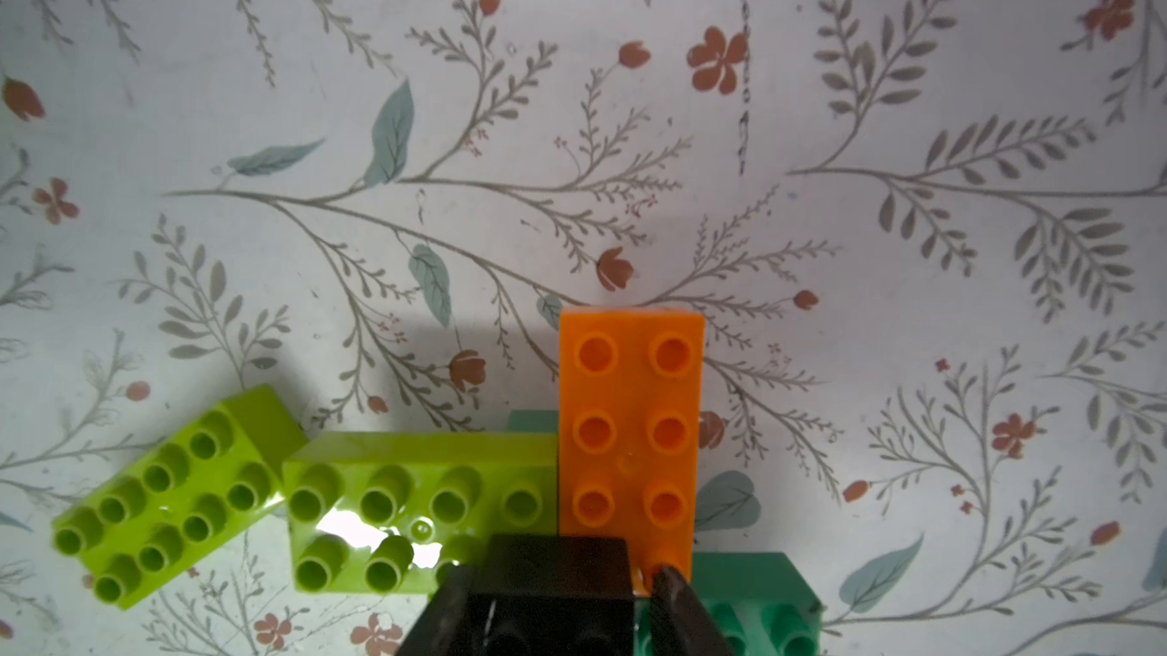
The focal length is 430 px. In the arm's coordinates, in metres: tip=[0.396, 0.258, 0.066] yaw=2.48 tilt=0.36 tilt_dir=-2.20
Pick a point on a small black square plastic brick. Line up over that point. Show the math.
Small black square plastic brick: at (550, 593)
Going straight down, the gripper lands at: (568, 594)
Gap right in the image: about -0.003 m
Gap up in the image: about 0.010 m
Image right, in the arm's axes = (cos(yaw), sin(yaw)) = (cos(2.48), sin(2.48)) = (-0.789, 0.614)
Image up, in the arm's axes = (-sin(yaw), cos(yaw)) = (-0.614, -0.789)
Move = gap right * image right + gap up * image up = -0.003 * (-0.789, 0.614) + 0.010 * (-0.614, -0.789) = (-0.004, -0.010) m
Goal = tip + move = (0.396, 0.258) + (-0.004, -0.010) = (0.392, 0.248) m
Distance to move = sqrt((-0.004)^2 + (-0.010)^2) = 0.011 m
Lined up to begin with (within 0.02 m)? 0.011 < 0.02, so yes
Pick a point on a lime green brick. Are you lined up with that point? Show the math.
Lime green brick: at (203, 486)
Going straight down, the gripper lands at: (568, 594)
Gap right in the image: about -0.104 m
Gap up in the image: about 0.012 m
Image right, in the arm's axes = (cos(yaw), sin(yaw)) = (cos(2.48), sin(2.48)) = (-0.789, 0.614)
Image up, in the arm's axes = (-sin(yaw), cos(yaw)) = (-0.614, -0.789)
Move = gap right * image right + gap up * image up = -0.104 * (-0.789, 0.614) + 0.012 * (-0.614, -0.789) = (0.075, -0.073) m
Goal = tip + move = (0.396, 0.258) + (0.075, -0.073) = (0.471, 0.185) m
Distance to move = sqrt(0.075^2 + (-0.073)^2) = 0.105 m
Lined up (within 0.02 m)? 0.105 >= 0.02, so no
